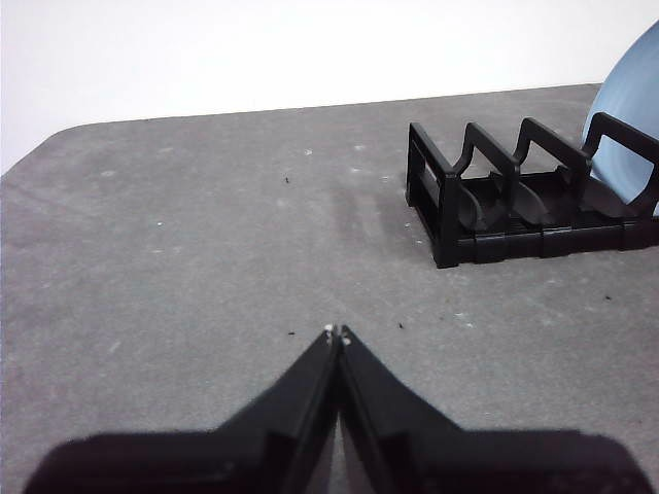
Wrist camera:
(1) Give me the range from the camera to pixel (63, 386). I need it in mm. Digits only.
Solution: 277
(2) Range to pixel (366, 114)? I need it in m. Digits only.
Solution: 0.71
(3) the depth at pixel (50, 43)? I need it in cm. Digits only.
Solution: 67
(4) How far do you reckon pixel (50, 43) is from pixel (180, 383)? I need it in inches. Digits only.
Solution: 25
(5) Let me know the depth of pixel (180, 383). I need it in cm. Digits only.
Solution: 28
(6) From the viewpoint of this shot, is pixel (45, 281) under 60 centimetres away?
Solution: yes
